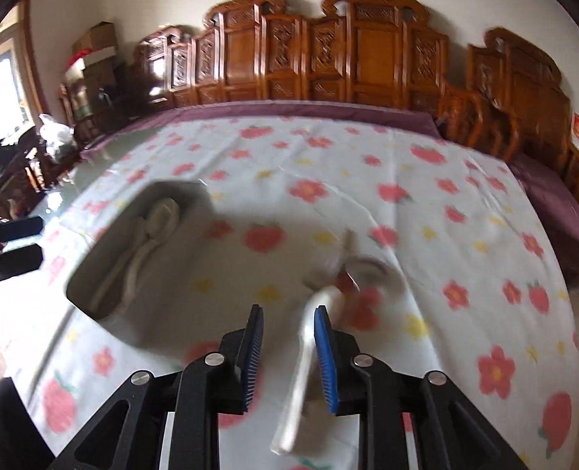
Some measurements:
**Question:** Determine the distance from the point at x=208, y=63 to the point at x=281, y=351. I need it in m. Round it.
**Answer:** around 1.55 m

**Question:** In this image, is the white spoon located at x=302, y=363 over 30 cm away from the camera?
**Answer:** no

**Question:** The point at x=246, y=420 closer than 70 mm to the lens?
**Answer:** no

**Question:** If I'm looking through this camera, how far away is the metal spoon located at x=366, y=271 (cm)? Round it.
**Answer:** around 24 cm

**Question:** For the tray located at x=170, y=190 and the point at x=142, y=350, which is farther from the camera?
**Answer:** the tray located at x=170, y=190

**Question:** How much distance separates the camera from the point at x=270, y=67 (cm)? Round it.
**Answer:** around 107 cm

